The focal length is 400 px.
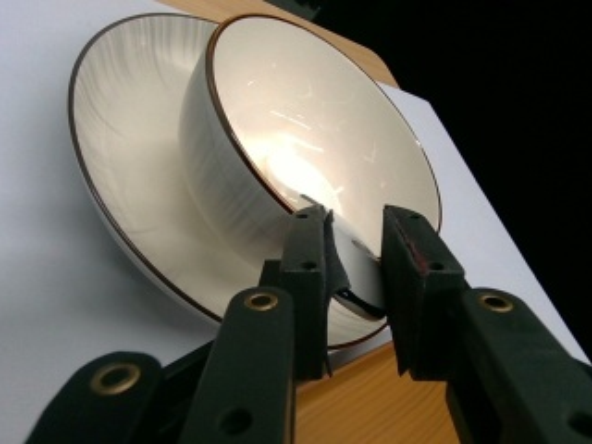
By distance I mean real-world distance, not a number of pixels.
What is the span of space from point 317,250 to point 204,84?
68mm

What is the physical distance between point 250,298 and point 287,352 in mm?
15

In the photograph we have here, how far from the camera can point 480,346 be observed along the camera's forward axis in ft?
0.19

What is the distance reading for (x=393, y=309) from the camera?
0.285 feet

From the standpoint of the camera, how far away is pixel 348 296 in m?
0.09

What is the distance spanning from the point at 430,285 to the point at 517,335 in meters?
0.02

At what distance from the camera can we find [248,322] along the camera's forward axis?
6.2 centimetres

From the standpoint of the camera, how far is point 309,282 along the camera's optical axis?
0.241 ft

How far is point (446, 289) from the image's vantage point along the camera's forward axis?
7.1 cm

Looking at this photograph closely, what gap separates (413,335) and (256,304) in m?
0.03

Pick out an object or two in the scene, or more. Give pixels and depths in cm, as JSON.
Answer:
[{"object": "metal spoon handle", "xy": [357, 265], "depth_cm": 9.3}]

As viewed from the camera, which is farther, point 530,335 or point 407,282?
point 407,282

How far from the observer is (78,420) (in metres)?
0.05

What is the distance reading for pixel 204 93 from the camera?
0.12 m

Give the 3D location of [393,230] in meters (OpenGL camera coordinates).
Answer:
(0.022, -0.002, -0.092)

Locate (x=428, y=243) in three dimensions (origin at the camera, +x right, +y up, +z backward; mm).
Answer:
(28, -4, -84)

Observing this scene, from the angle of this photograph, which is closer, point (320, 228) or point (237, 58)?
point (320, 228)

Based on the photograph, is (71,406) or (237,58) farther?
(237,58)
